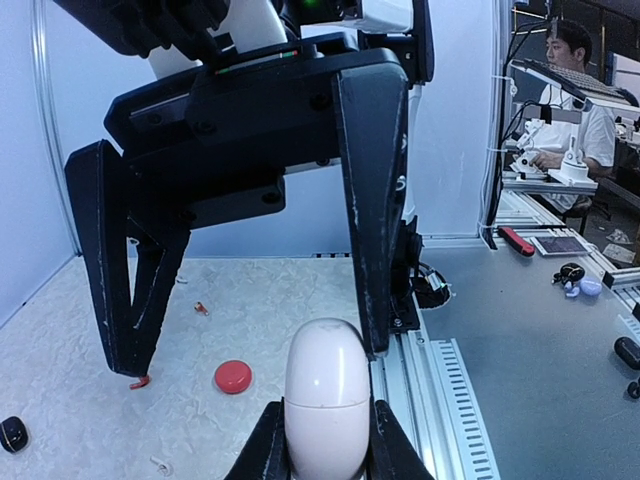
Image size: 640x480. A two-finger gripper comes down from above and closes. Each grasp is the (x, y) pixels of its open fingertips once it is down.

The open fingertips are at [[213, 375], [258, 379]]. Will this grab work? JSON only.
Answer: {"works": true}

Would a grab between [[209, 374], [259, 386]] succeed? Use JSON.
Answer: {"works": true}

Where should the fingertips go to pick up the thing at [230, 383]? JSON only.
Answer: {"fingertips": [[209, 386], [259, 373]]}

